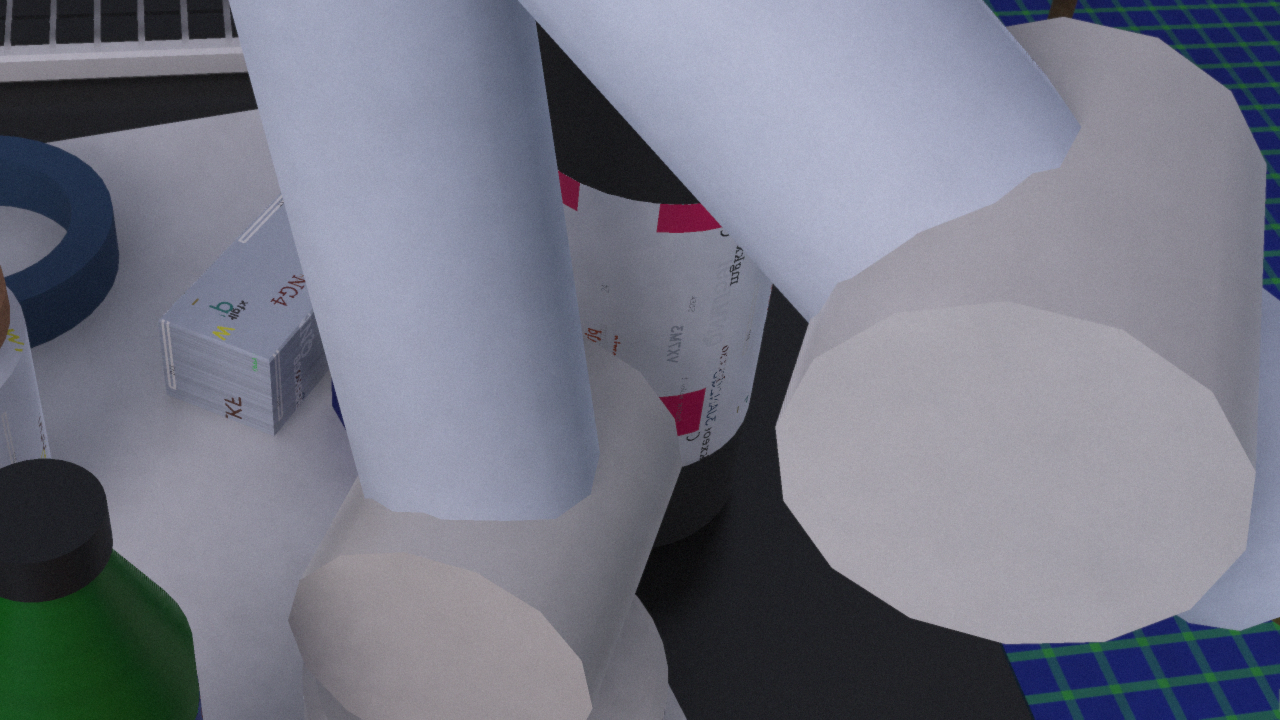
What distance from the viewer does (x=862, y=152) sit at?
1.024 feet

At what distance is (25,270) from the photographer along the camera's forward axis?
66.1cm

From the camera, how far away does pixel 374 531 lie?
45.3 cm

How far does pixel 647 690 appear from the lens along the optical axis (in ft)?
1.765

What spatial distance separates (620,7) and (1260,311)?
13.1 cm

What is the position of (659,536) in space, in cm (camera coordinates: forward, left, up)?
(62.2, -0.7, -6.2)

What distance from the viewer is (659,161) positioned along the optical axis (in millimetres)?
506

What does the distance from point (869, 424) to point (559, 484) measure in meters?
0.155

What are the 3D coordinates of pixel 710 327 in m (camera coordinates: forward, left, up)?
(0.557, -0.022, 0.010)

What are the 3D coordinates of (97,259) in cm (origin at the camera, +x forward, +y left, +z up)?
(67.4, 20.5, 3.8)

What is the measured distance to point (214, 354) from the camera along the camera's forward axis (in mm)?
628

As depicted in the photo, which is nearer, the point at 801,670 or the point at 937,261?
the point at 937,261

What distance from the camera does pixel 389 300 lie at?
405 mm

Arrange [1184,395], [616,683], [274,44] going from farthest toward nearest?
[616,683] → [274,44] → [1184,395]

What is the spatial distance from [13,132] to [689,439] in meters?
0.354

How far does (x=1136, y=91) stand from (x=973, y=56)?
0.137ft

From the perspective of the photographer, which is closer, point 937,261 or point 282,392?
point 937,261

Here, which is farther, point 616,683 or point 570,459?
point 616,683

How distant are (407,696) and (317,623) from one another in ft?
0.108

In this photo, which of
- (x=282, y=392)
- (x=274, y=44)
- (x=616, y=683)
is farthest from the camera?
(x=282, y=392)

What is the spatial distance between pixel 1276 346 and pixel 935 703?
279mm

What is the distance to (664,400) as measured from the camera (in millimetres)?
573

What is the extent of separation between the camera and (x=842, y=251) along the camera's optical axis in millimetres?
321
